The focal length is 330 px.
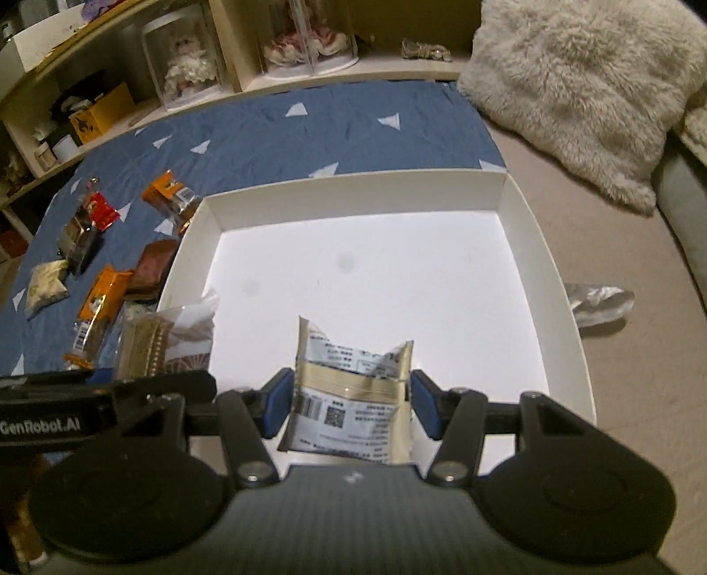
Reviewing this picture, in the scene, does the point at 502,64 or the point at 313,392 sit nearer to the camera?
the point at 313,392

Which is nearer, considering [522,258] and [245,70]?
[522,258]

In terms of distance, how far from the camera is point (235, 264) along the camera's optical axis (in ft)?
1.076

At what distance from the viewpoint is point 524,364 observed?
23.7cm

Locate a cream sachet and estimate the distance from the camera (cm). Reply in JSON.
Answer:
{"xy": [354, 389], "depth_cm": 13.2}

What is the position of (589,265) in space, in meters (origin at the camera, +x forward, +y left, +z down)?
(0.300, -0.265, -0.039)

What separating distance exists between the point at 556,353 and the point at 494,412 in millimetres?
172

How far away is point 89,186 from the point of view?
0.392m

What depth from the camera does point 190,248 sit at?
0.974 ft

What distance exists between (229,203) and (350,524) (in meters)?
0.341

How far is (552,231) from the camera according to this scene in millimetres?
327

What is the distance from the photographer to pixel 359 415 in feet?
0.419

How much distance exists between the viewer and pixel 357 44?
1.854 ft

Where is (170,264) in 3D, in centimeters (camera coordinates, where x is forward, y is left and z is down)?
(33.5, 21.0, -4.1)

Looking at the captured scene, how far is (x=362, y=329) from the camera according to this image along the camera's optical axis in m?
0.272

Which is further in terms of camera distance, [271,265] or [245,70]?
[245,70]

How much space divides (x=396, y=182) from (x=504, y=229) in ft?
0.396

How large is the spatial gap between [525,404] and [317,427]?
0.080 meters
